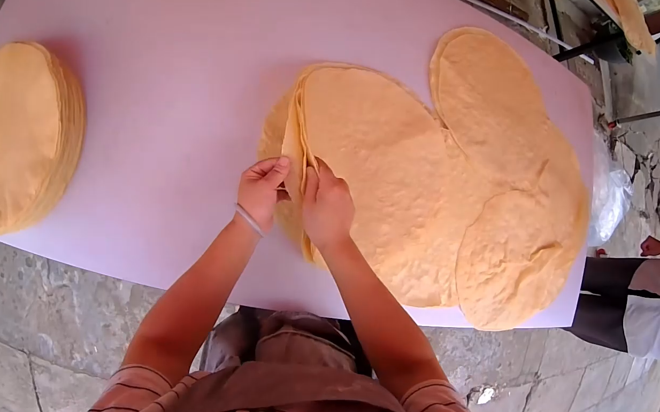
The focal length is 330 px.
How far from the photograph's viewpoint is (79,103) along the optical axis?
17.97 inches

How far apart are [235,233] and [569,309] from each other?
951 mm

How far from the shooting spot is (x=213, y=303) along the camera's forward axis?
376mm

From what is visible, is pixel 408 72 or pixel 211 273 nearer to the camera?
pixel 211 273

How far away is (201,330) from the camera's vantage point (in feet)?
1.19

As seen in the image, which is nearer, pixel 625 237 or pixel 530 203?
pixel 530 203

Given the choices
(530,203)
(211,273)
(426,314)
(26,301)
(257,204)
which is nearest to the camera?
(211,273)

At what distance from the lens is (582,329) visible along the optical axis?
1071mm

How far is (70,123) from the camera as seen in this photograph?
16.82 inches

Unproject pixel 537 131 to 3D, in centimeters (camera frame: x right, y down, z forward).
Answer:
(54.4, -19.9, 72.4)

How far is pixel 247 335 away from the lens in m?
0.50

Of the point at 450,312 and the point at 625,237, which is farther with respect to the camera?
the point at 625,237

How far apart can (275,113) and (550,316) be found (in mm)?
873

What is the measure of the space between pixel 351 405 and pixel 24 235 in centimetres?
63.6

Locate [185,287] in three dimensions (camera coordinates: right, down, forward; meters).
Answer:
(-0.169, 0.095, 0.353)

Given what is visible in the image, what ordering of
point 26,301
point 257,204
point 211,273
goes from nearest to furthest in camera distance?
point 211,273 < point 257,204 < point 26,301

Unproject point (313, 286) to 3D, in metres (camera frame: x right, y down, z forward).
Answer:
(-0.028, 0.140, 0.564)

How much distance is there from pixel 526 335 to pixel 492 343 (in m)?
0.31

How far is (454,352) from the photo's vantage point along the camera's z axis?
59.12 inches

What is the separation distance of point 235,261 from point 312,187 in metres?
0.14

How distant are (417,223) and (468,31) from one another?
0.50 m

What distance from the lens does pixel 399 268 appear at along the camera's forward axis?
0.61 meters

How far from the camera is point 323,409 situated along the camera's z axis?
0.818 feet
